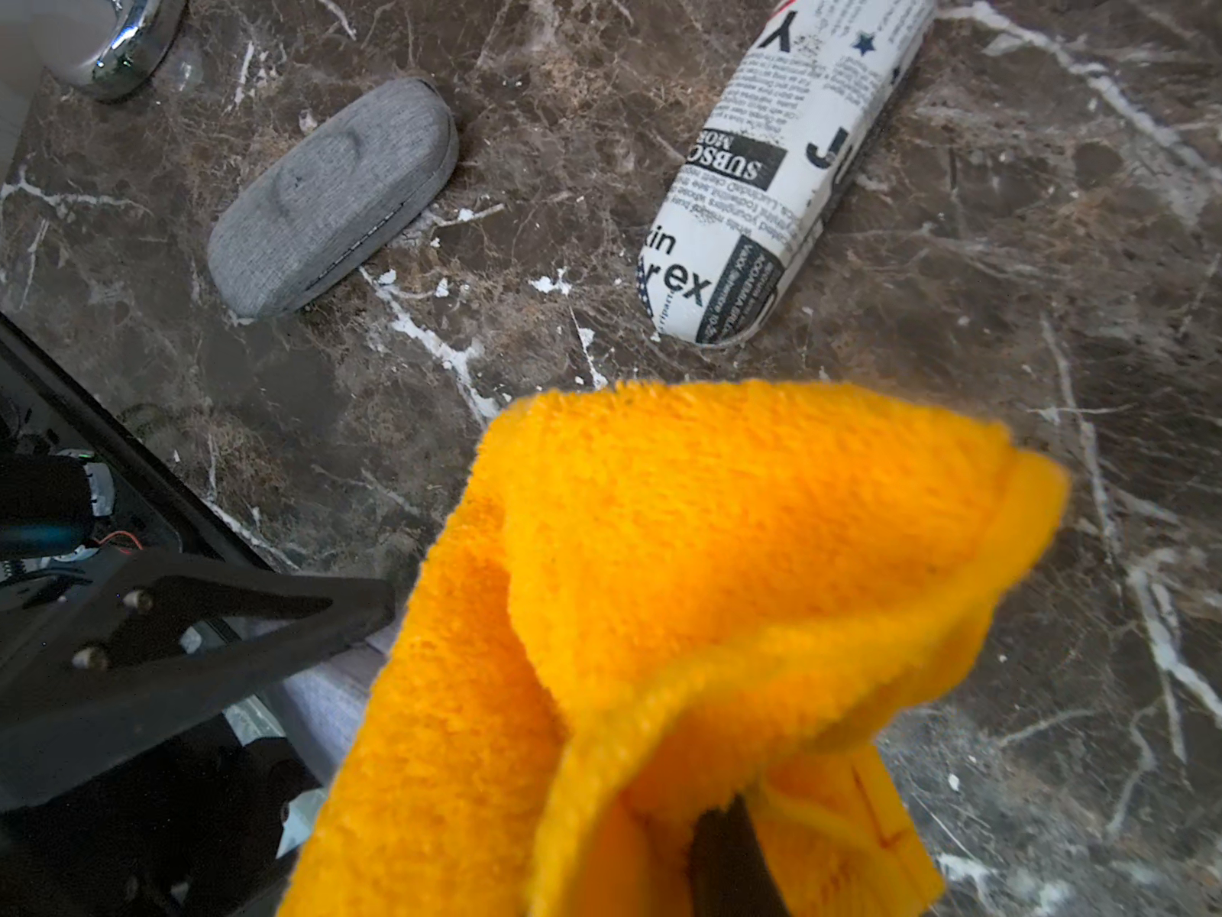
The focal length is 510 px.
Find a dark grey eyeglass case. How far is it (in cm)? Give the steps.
Location: (339, 196)
Opposite edges: (220, 292), (447, 107)
Size in the image = √((447 - 220)² + (292 - 107)²) = 293 px
True size ≈ 16.1 cm
Distance from the camera = focal length · true size / size in the image = 510 · 16.1 / 293 = 28.0 cm
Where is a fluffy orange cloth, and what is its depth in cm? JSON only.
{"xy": [721, 568], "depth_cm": 7.0}
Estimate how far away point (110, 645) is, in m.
0.126
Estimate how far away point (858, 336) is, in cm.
21.9
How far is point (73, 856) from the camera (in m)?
0.125
